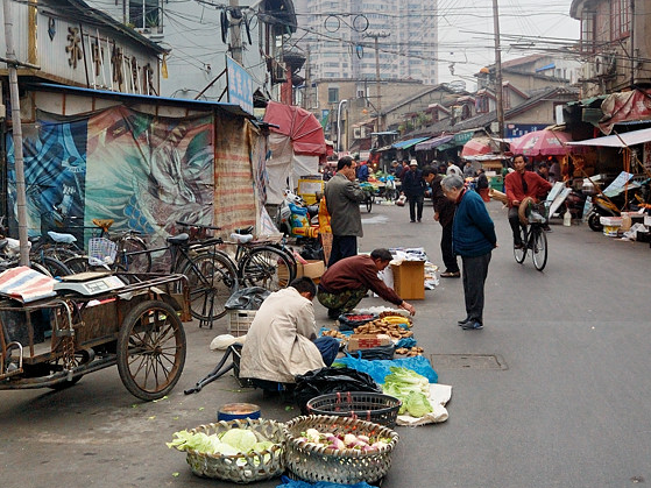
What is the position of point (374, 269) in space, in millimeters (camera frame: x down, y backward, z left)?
(289, -9797, -549)

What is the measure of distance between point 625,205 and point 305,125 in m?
8.98

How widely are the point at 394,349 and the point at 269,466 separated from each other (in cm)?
338

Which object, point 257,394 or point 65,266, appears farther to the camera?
point 65,266

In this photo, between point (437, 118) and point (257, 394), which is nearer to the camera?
point (257, 394)

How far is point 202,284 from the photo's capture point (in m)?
11.3

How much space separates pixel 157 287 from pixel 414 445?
2926mm

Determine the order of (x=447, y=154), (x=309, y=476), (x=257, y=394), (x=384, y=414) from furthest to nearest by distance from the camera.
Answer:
1. (x=447, y=154)
2. (x=257, y=394)
3. (x=384, y=414)
4. (x=309, y=476)

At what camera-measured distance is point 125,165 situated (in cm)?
1353

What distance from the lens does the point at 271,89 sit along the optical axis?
41237mm

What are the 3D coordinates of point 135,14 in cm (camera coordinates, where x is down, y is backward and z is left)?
(-803, -2871, 662)

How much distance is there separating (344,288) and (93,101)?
5514 mm

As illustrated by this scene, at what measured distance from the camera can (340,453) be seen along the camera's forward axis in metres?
5.04

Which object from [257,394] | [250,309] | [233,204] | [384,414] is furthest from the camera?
[233,204]

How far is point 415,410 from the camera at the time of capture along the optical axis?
21.7 feet

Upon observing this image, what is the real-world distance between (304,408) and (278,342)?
1.82 ft

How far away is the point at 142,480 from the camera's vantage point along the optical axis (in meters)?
5.39

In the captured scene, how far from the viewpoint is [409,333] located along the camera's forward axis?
31.1 ft

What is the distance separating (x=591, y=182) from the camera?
27112 mm

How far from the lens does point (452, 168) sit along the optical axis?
1910cm

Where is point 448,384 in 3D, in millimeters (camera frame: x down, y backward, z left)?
(1241, -7685, -1077)

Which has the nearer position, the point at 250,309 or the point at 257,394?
the point at 257,394

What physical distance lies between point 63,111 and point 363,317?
5.85 metres
